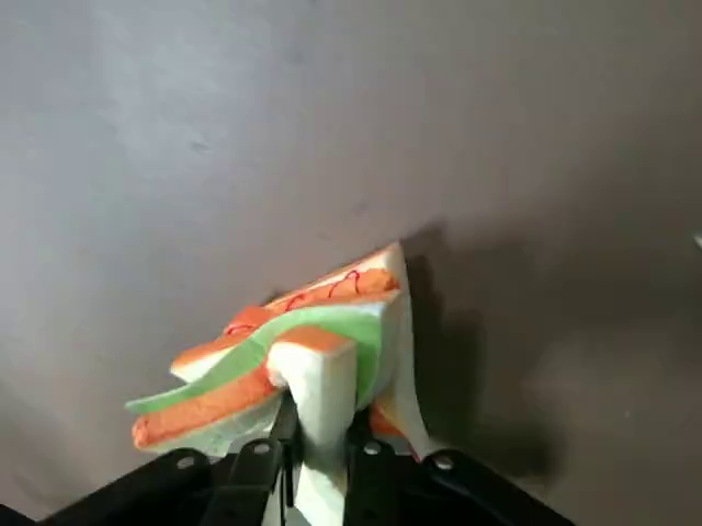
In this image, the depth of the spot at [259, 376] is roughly 14.4 centimetres.
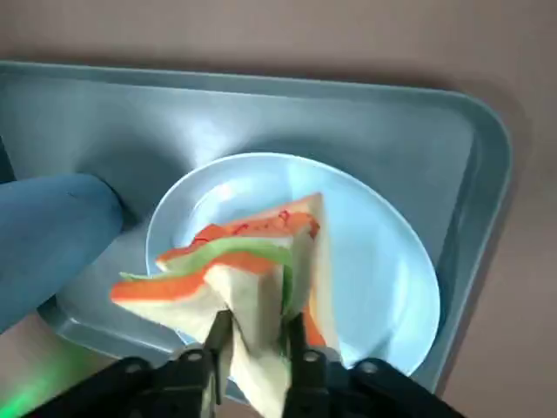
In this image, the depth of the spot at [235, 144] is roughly 19.7 centimetres.
